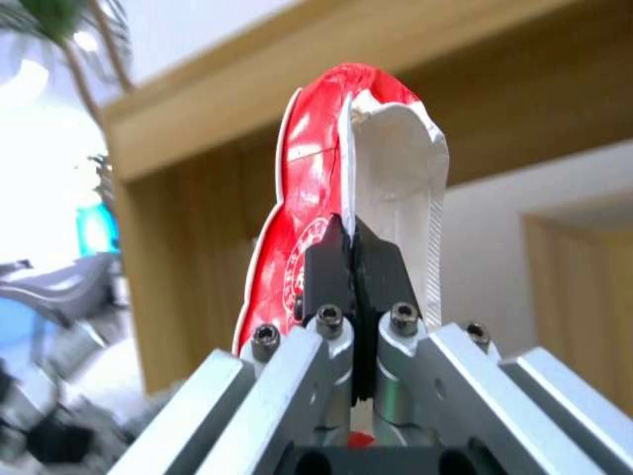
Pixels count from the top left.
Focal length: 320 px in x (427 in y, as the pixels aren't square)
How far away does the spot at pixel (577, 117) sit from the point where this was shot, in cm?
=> 58.2cm
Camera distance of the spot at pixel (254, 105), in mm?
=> 418mm
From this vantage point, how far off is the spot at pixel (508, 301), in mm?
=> 933mm
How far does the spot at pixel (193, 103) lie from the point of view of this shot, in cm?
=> 44.5cm
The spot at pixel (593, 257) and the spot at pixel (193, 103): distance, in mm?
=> 627mm
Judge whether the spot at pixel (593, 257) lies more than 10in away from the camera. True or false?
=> true
